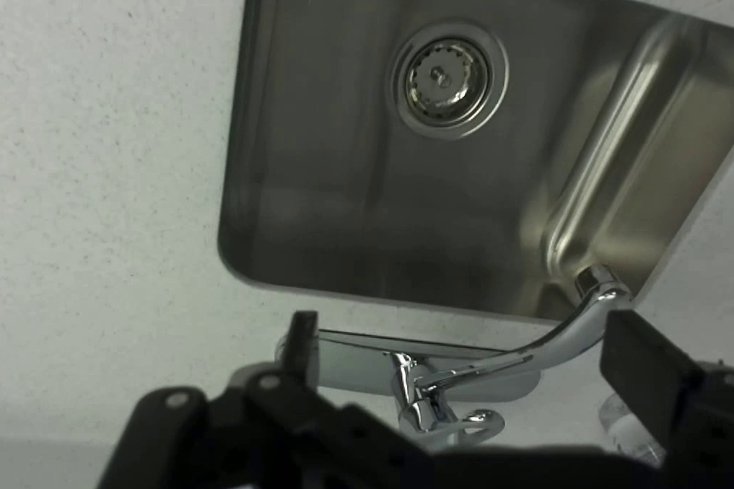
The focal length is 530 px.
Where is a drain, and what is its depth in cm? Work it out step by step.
Pixel: (448, 81)
Edges: (392, 80), (507, 80)
Size in the image = 507 - 392 = 115 px
Physical size: about 11.3 cm
Distance = focal length * physical size / size in the image = 530 * 11.3 / 115 = 52.1 cm
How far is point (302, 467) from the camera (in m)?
0.097
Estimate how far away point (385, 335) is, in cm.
48.1
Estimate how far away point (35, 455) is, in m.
0.507
